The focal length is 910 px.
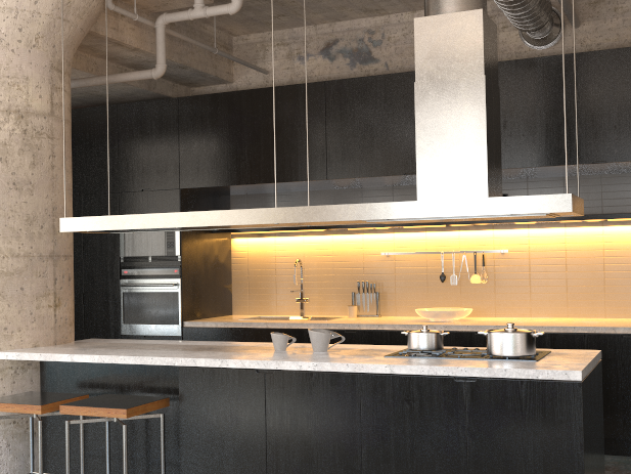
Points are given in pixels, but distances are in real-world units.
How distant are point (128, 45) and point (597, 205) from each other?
4.21 meters

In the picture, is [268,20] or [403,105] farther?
[268,20]

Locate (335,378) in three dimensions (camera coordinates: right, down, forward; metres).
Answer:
(0.10, 0.74, 4.75)

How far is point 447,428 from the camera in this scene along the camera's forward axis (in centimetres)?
453

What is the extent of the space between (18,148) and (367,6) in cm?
380

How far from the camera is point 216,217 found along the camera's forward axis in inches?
208

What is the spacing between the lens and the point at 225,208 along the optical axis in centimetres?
912

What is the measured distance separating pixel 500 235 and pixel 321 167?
1753 millimetres

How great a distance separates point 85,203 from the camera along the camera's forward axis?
28.5 ft

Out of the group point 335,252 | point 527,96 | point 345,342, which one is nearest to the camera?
point 527,96

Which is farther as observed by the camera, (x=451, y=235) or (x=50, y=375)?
(x=451, y=235)

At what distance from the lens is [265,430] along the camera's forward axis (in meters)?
4.90

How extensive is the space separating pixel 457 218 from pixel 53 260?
2789 mm

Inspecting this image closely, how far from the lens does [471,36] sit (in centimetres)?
482

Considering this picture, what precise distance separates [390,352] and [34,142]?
8.91 feet

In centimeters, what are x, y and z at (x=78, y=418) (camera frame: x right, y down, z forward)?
(-153, 117, 577)

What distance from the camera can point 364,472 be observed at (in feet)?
15.4

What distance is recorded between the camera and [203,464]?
504 cm

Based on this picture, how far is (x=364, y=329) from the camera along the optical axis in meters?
7.63

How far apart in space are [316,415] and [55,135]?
8.97 feet

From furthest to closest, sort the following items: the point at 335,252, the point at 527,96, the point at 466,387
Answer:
the point at 335,252
the point at 527,96
the point at 466,387

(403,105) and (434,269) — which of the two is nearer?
(403,105)

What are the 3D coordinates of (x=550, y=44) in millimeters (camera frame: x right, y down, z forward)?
(2038, -1671, 8032)
